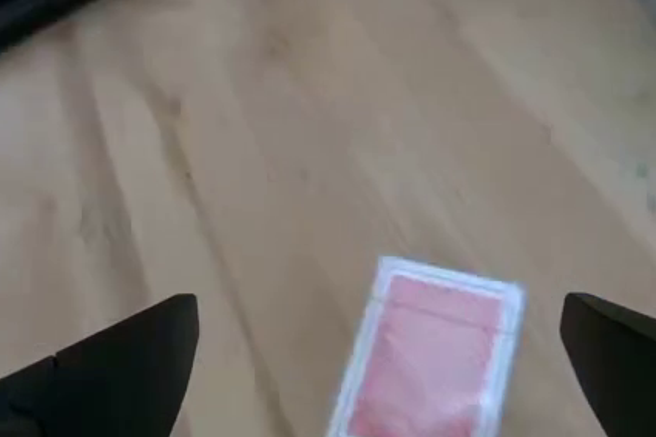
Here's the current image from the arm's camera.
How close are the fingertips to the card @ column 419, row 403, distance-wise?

about 10.7 cm

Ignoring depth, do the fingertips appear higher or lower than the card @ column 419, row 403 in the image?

higher

